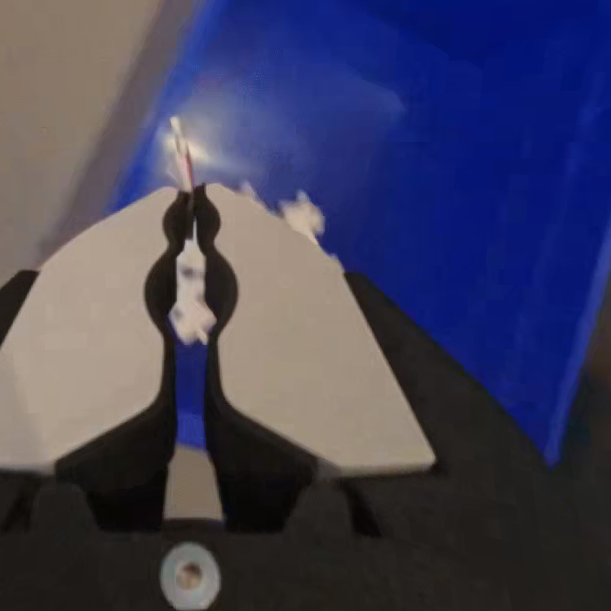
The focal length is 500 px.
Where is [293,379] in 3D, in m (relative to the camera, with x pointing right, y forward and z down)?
(-0.003, 0.078, 0.010)

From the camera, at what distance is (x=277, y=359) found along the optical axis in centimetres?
8.0

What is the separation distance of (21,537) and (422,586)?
0.132ft

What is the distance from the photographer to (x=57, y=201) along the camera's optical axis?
23.4cm

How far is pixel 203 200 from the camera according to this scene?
0.116m

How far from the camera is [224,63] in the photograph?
0.869 feet

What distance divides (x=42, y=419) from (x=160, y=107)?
13.1cm

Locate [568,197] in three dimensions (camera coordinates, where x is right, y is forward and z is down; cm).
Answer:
(12.5, 27.7, -5.7)

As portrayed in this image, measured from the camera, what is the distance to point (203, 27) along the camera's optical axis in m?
0.161

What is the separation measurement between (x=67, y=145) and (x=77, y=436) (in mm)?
217

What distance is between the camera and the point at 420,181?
33.2cm

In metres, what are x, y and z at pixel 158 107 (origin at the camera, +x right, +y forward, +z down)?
(-0.052, 0.162, -0.070)

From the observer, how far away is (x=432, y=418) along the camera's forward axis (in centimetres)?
7.8

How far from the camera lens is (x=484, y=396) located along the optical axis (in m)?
0.082

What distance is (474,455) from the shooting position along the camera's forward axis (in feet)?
0.243
